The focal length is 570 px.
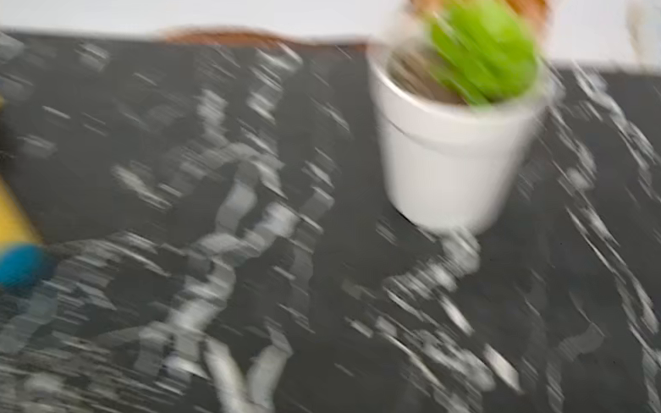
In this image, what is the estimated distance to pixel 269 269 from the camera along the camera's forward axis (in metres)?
0.320

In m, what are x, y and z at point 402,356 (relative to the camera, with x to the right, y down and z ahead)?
(0.037, 0.068, 0.277)

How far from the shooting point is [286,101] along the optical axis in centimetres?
43.0

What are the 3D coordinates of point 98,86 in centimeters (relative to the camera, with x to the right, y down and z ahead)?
(-16.0, -8.1, 44.5)

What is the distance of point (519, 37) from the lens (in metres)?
0.266

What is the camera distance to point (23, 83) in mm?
447

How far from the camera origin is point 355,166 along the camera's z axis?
1.238ft

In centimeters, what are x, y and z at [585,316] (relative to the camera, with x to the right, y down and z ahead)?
(13.7, 5.5, 28.7)

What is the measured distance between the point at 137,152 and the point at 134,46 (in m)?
0.131

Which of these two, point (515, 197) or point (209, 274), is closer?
point (209, 274)

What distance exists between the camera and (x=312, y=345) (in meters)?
0.284

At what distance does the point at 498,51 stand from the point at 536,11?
0.796ft

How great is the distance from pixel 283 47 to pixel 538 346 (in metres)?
0.336

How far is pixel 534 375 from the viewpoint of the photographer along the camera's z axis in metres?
0.265

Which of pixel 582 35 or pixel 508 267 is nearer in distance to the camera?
pixel 508 267

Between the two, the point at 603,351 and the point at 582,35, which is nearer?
the point at 603,351

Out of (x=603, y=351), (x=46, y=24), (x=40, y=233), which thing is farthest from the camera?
(x=46, y=24)

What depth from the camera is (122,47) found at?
484 millimetres

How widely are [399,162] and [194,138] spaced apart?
6.09 inches

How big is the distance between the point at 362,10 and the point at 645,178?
10.40 inches

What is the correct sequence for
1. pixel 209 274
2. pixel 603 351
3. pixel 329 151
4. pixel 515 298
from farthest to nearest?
pixel 329 151, pixel 209 274, pixel 515 298, pixel 603 351

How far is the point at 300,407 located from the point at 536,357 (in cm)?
11.5

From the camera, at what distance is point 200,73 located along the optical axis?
0.458 m
